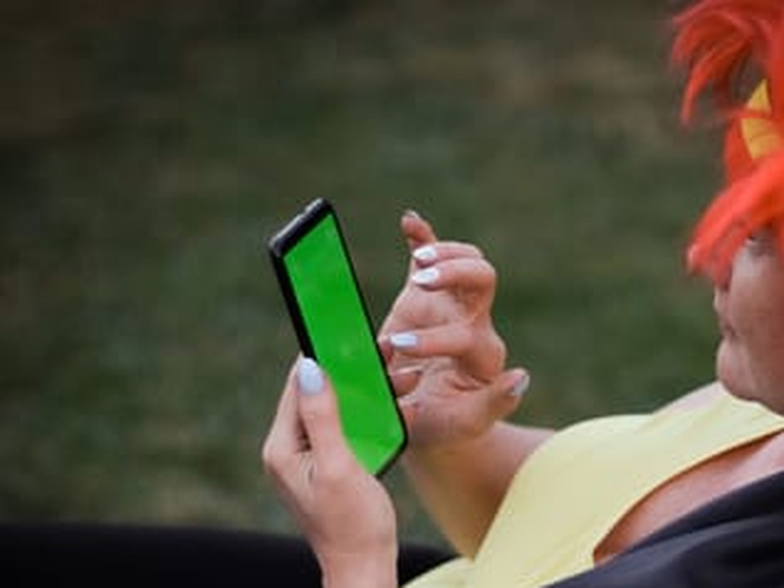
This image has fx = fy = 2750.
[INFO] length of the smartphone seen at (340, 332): 14.8cm
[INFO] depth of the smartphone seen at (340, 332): 151.9cm
